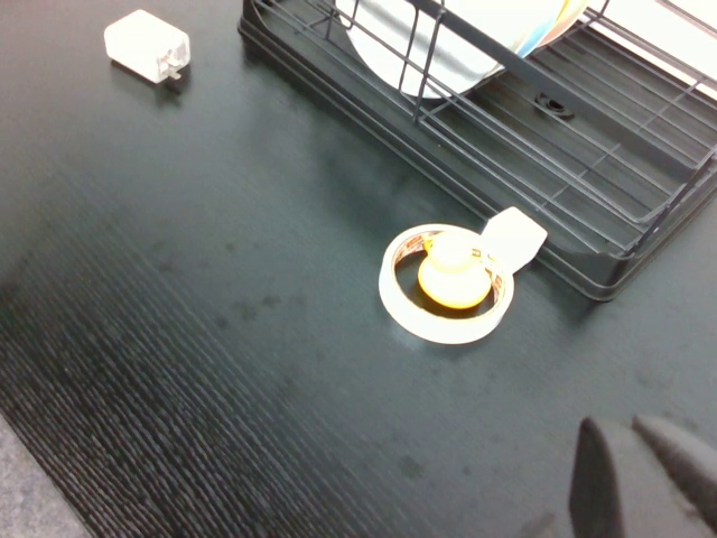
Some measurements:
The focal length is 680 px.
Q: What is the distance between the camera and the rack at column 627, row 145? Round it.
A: I'd say 0.43 m.
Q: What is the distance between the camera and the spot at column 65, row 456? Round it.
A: I'd say 0.38 m.
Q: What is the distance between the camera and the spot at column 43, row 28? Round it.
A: I'd say 0.60 m.
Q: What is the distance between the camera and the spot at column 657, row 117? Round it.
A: I'd say 0.65 m.
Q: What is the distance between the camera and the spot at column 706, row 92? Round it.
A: I'd say 0.69 m.
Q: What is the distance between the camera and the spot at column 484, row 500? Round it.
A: I'd say 0.40 m.
